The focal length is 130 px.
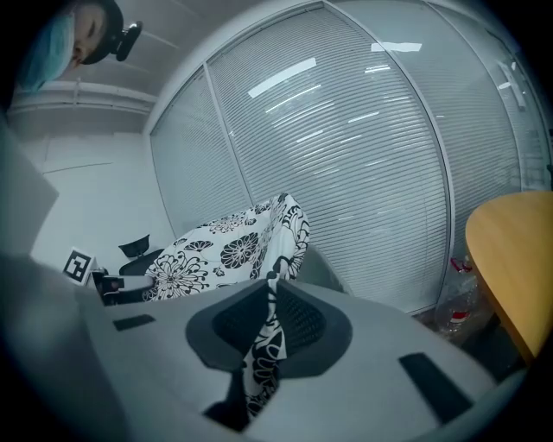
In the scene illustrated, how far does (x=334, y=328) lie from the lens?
0.044m

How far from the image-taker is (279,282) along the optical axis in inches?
3.91

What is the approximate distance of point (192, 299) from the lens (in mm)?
61

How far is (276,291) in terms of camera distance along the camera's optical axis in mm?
100

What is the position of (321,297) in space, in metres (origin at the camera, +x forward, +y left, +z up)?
(0.073, -0.028, -0.049)

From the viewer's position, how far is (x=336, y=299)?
6.9 cm

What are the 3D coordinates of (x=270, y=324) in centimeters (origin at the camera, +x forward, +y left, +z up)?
(9.7, 0.6, -9.3)

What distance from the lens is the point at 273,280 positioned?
0.103 meters

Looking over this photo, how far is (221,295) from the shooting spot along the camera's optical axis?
0.070m

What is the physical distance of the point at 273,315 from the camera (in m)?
0.099

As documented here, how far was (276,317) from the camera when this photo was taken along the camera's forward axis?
0.325 feet

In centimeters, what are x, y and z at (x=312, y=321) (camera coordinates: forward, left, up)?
(6.2, -2.0, -5.9)
